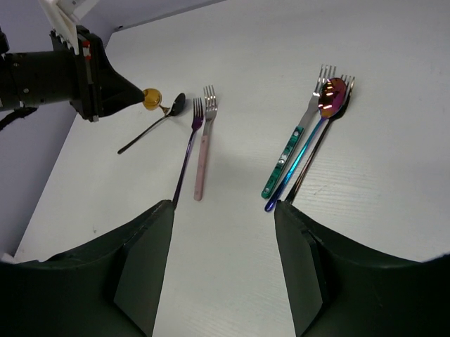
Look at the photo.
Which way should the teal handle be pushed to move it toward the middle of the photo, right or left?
left

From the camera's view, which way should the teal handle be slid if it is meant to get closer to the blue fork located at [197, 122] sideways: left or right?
left

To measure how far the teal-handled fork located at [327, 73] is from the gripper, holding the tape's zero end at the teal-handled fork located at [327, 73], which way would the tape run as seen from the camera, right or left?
left

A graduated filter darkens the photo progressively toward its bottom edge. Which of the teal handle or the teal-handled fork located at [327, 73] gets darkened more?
the teal handle

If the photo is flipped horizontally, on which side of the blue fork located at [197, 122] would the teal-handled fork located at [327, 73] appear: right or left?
left

